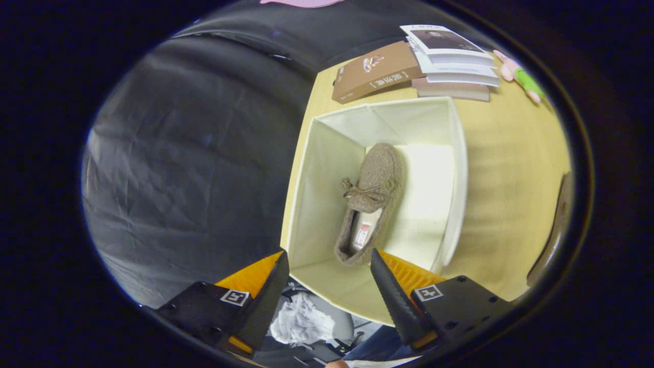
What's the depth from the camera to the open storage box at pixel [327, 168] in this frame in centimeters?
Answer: ~28.8 cm
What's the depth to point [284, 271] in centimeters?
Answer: ~12.8 cm
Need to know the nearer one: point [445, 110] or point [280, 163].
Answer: point [445, 110]
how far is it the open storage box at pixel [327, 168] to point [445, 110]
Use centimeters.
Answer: ~21.3 cm
